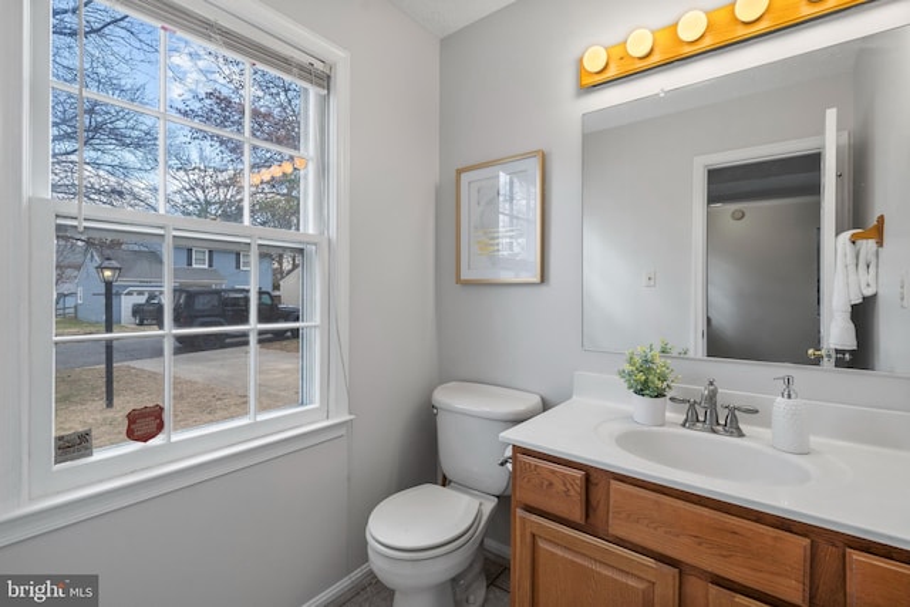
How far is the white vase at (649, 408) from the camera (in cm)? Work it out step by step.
Endpoints: (632, 410), (666, 410)
Real size ≈ 10.9 cm
Size in pixels = 666 - 632 = 34 px
Focal length ≈ 410 px
Depth = focal length × real size / size in pixels = 410 × 10.9 / 34 = 131.4 cm
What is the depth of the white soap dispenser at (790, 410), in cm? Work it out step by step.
Endpoints: (787, 374), (793, 454)
Real size ≈ 21.1 cm
Size in pixels = √((793 - 787)² + (454 - 374)²) = 80 px
Depth = focal length × real size / size in pixels = 410 × 21.1 / 80 = 108.1 cm
